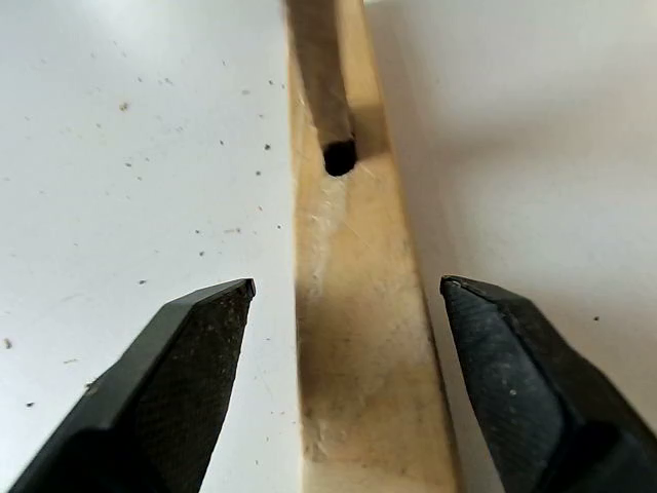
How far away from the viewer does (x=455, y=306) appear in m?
0.089

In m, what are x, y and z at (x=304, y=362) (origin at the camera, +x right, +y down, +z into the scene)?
(-0.009, 0.027, 0.088)

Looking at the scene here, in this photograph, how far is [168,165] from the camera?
14.9 cm

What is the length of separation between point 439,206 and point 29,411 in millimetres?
172

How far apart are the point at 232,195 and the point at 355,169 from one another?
0.064 meters

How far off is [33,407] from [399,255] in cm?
14.4

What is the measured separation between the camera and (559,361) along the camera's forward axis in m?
0.057

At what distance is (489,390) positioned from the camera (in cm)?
7.1

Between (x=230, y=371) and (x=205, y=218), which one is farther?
(x=205, y=218)

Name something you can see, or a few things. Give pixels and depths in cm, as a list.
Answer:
- leg [354,309]: 8.9 cm

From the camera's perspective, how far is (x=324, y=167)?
0.339 feet

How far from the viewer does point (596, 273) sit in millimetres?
108

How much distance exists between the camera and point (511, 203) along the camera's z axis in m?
0.120

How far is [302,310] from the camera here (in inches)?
3.66

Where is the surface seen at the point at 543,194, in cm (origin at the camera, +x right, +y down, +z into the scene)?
(8.0, -2.8, 12.1)

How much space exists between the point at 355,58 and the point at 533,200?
0.088 metres

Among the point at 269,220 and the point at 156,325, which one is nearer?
the point at 156,325

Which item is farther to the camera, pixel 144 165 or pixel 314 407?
pixel 144 165
